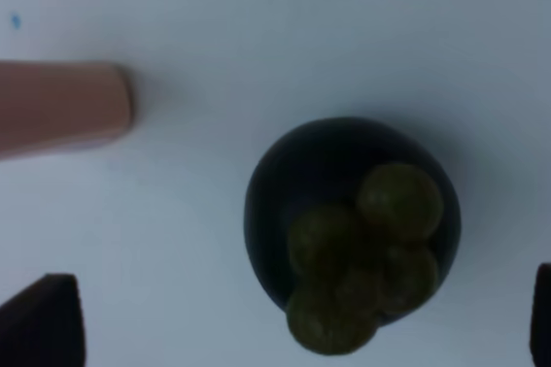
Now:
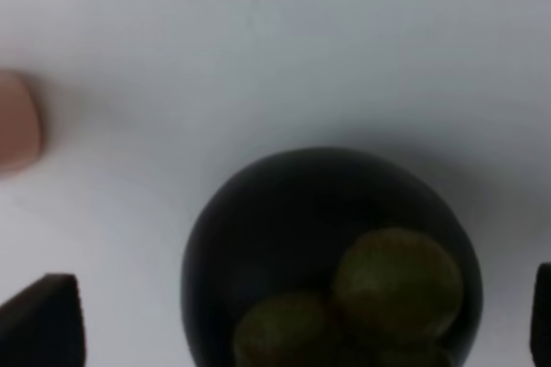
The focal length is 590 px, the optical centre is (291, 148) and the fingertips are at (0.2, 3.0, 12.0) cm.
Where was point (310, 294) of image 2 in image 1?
[340, 206]
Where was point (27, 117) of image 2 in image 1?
[124, 97]
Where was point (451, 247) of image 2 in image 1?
[437, 181]
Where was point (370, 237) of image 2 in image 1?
[381, 167]
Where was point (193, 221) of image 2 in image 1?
[253, 170]
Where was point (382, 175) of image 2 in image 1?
[385, 133]
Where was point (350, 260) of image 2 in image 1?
[367, 182]
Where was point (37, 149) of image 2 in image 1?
[127, 122]
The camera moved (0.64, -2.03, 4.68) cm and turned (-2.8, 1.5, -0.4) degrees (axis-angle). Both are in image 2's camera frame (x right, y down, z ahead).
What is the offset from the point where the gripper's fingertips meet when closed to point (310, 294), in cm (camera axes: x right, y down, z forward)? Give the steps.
Match in image 1: (340, 206)
Lens distortion: small
Corrected for the turn = (340, 206) rotated by (2.8, -1.5, 0.4) degrees = (324, 177)
Parallax in y = 177 − 294 = -117 px
Pixels from centre = 177 − 148 = 29 px
Depth = (focal length × move down − pixels from centre × move ahead) / parallax = (590 × (-2.03) − 29 × 4.68) / (-117) = (-1197.7 − 135.72) / (-117) = -1333.42 / (-117) = 11.4 cm
Right of the camera = (x − centre x) × depth / focal length = (310 − 291) × 11.4 / 590 = 0.4 cm
Down from the camera = (y − centre y) × depth / focal length = (294 − 148) × 11.4 / 590 = 2.8 cm
From the fingertips = (right, down, depth) − fingertips = (0.4, 2.8, 11.4) − (0.2, 3.0, 12.0) = (0.2, -0.2, -0.6) cm
Would closing now pinch that exact spot? yes
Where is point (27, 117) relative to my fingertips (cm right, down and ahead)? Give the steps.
Match in image 1: (124, 97)
Lens distortion: small
Corrected for the turn = (124, 97) rotated by (2.8, -1.5, 0.4) degrees = (107, 66)
Parallax in x = 107 − 27 = 80 px
Pixels from centre = 107 − 291 = -184 px
Depth = (focal length × move right − pixels from centre × move ahead) / parallax = (590 × 0.64 − (-184) × 4.68) / 80 = (377.6 − (-861.12)) / 80 = 1238.72 / 80 = 15.5 cm
Right of the camera = (x − centre x) × depth / focal length = (27 − 291) × 15.5 / 590 = -6.9 cm
Down from the camera = (y − centre y) × depth / focal length = (117 − 148) × 15.5 / 590 = -0.8 cm
From the fingertips = (right, down, depth) − fingertips = (-6.9, -0.8, 15.5) − (0.2, 3.0, 12.0) = (-7.1, -3.8, 3.5) cm
Would closing now pinch that exact spot? no
